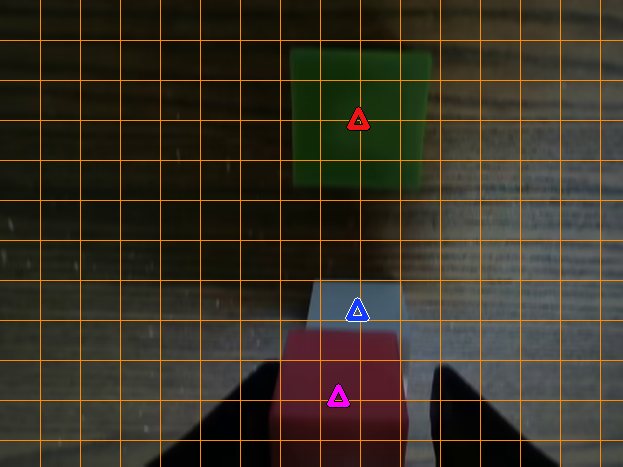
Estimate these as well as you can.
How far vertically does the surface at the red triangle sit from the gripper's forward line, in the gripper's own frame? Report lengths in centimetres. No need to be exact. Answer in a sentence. From the hand camera's perspective, the surface at the red triangle is offset from the gripper centerline by 6 centimetres up.
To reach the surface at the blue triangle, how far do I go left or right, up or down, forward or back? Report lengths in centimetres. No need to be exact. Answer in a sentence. The three-part move needed to put the fingertips on the surface at the blue triangle is 0 centimetres to the right, 1 centimetre up and 2 centimetres forward.
